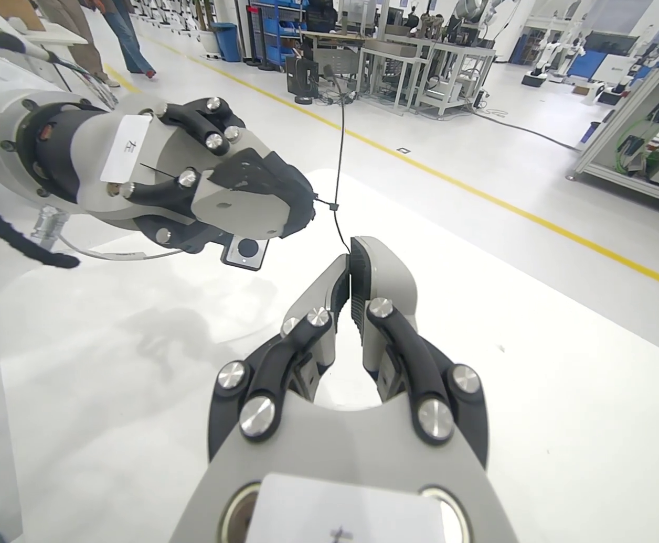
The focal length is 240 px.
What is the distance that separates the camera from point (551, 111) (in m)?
3.474

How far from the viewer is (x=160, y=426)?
0.248m

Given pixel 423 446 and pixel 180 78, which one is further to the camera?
pixel 180 78

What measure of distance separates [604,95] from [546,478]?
6673 millimetres

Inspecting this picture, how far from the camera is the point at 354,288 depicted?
0.379 ft

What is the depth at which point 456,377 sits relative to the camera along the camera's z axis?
68 millimetres

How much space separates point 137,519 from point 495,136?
3.930 metres

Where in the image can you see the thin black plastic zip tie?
(340, 149)

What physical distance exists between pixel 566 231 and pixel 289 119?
291.0 cm

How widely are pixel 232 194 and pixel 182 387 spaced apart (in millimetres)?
253

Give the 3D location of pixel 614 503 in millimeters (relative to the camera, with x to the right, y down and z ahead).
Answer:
(271, 220, 214)

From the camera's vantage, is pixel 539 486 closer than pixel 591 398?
Yes

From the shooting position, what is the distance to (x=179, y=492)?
219 mm

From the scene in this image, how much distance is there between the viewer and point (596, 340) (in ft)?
1.039

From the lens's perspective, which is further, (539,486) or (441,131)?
(441,131)

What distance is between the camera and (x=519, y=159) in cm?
233.5

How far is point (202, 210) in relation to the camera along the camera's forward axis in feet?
0.340

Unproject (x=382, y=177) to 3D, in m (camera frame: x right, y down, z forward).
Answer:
(0.474, -0.831, 1.952)
